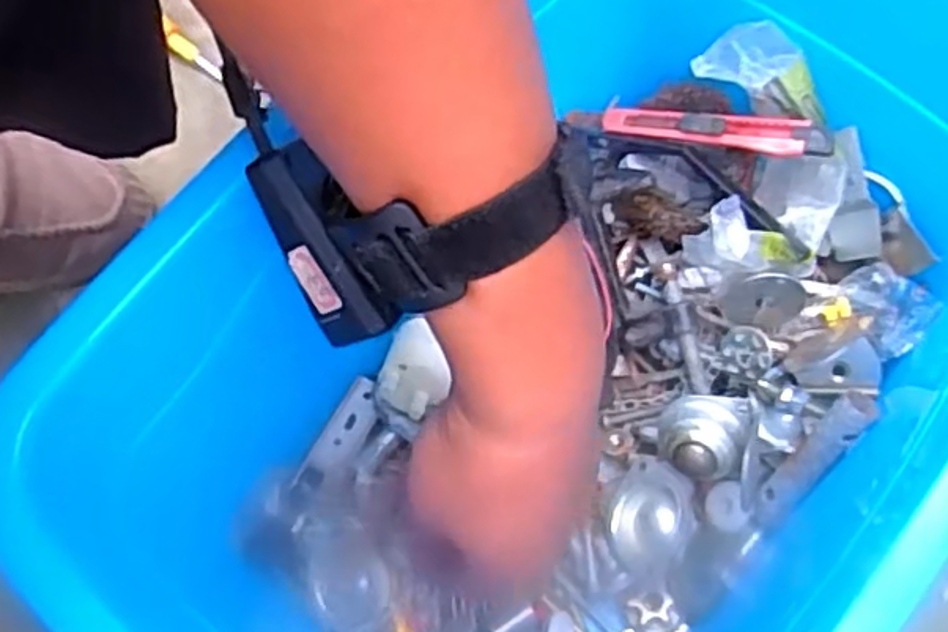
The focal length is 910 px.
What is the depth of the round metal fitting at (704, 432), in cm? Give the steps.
Opposite edges: (657, 437), (749, 437)
Actual size across the view ~ 4.8 cm
Size in pixels = 749 - 657 = 92 px
Depth = focal length * actual size / size in pixels = 910 * 4.8 / 92 = 47.5 cm
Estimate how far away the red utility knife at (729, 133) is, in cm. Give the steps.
Opposite edges: (599, 121), (829, 142)
Actual size across the view ~ 11.4 cm
Size in pixels = sqrt((829 - 599)**2 + (142 - 121)**2) = 231 px
Depth = focal length * actual size / size in pixels = 910 * 11.4 / 231 = 44.9 cm
